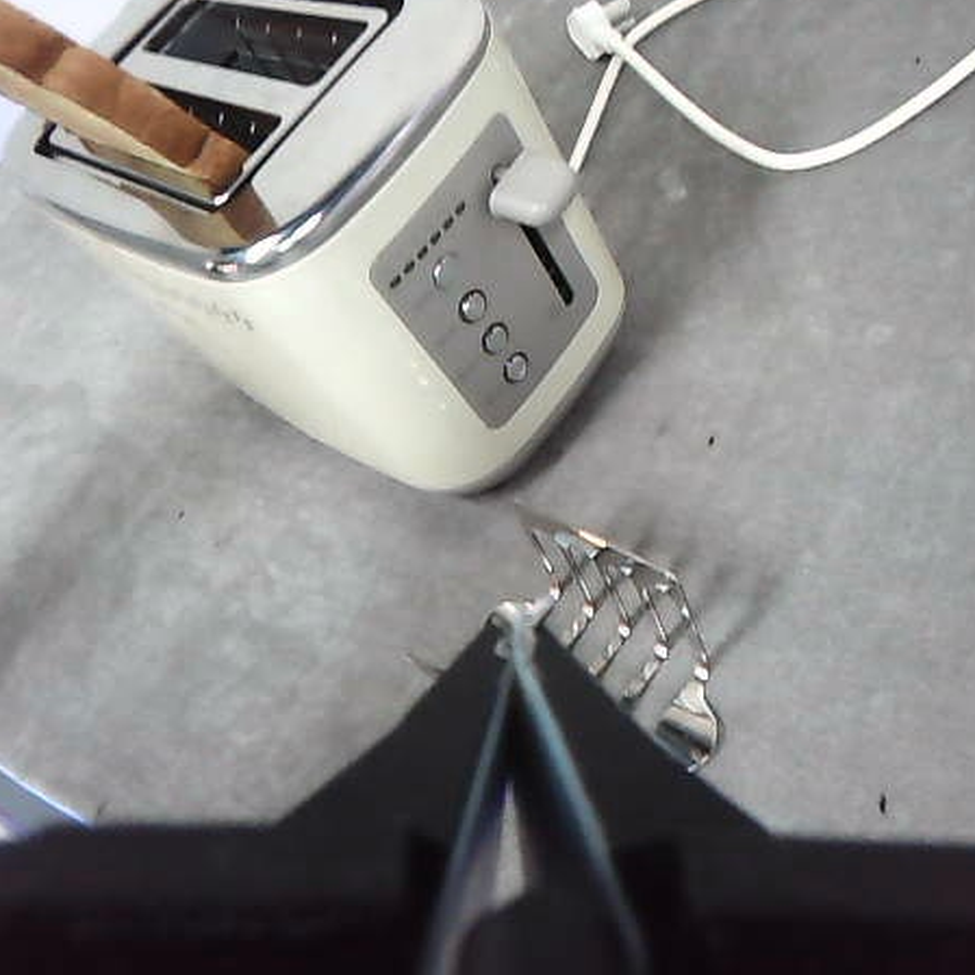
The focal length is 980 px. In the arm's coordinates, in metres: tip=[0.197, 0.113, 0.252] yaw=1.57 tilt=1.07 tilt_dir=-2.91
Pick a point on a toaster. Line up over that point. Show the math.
Toaster: at (400, 279)
Spot straight below the gripper: (824, 965)
Gap right in the picture ≈ -0.091 m
Gap up in the picture ≈ 0.204 m
Picture right, in the arm's axes = (cos(yaw), sin(yaw)) = (cos(1.57), sin(1.57)) = (0.001, 1.000)
Picture up, in the arm's axes = (-sin(yaw), cos(yaw)) = (-1.000, 0.001)
Move = gap right × picture right + gap up × picture up = -0.091 × (0.001, 1.000) + 0.204 × (-1.000, 0.001) = (-0.204, -0.091) m
Target = tip + move = (0.197, 0.113) + (-0.204, -0.091) = (-0.007, 0.022) m
Distance to move = √((-0.204)² + (-0.091)²) = 0.223 m
Lined up before the move (within 0.02 m)? 0.223 ≥ 0.02, so no
